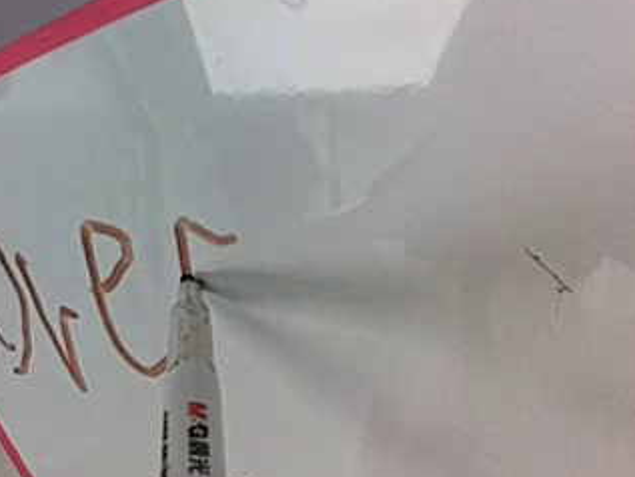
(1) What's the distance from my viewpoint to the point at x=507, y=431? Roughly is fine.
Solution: It's roughly 0.14m from the lens.
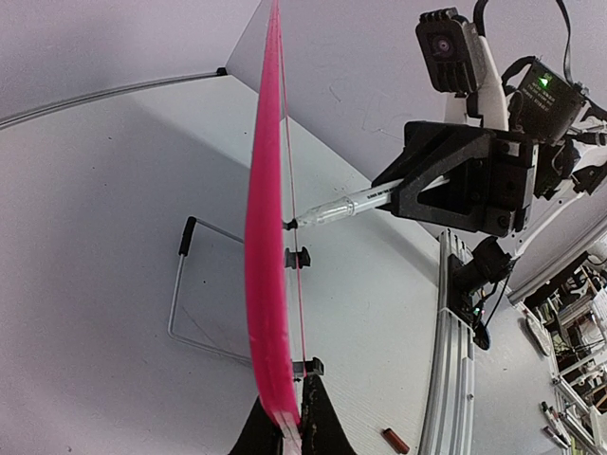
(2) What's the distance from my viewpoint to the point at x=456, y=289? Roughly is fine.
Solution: It's roughly 0.62m from the lens.
